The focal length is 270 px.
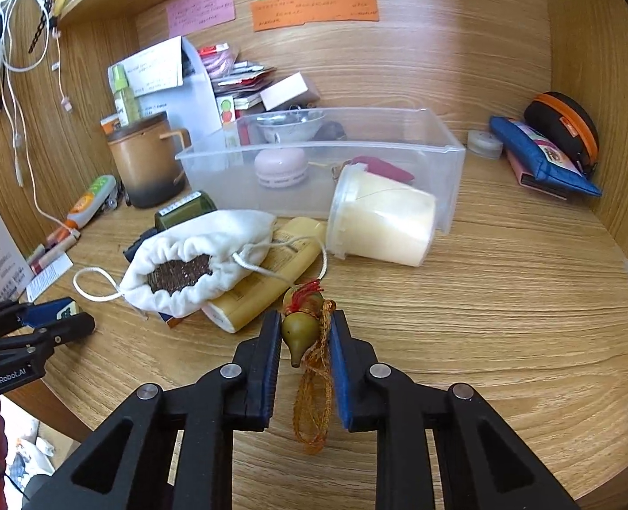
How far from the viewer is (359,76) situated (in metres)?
0.37

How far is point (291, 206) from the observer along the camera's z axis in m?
0.25

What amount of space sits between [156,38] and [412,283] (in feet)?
2.00

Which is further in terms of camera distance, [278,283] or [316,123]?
[316,123]

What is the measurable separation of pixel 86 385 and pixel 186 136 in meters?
0.28

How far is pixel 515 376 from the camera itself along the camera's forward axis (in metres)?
0.12

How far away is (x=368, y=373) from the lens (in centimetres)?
7.5

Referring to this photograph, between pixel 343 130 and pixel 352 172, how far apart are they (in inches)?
7.65

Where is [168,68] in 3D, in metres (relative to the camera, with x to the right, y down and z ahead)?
(-0.184, -0.240, 0.253)

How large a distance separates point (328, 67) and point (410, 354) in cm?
43.2

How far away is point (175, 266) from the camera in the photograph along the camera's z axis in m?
0.14

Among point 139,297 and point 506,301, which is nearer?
point 139,297

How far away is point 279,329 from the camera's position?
10.4 cm

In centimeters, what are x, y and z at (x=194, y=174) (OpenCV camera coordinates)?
(-11.7, -7.9, 24.1)

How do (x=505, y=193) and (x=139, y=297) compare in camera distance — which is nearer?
(x=139, y=297)

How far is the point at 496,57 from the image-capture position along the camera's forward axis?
0.927 feet

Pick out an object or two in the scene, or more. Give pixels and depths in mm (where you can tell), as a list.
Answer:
- clear plastic bin [452, 153]
- yellow tube [262, 285]: 160 mm
- pink round case [280, 166]: 219 mm
- small olive gourd charm [300, 330]: 107 mm
- orange cord [315, 400]
- tipped white tub [381, 219]: 163 mm

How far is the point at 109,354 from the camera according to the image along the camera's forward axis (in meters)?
0.15
